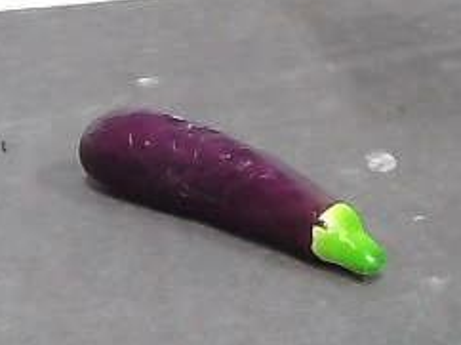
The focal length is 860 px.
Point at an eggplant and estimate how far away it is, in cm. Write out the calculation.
Position in the image: (170, 162)
Edges: (223, 228), (249, 146)
Size in the image = sqrt((249 - 223)**2 + (228 - 146)**2) = 86 px
Real size ~ 3.9 cm
Distance from the camera = focal length * real size / size in the image = 860 * 3.9 / 86 = 39.0 cm
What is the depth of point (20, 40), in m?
0.648
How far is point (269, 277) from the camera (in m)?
0.370
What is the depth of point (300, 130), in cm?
48.8
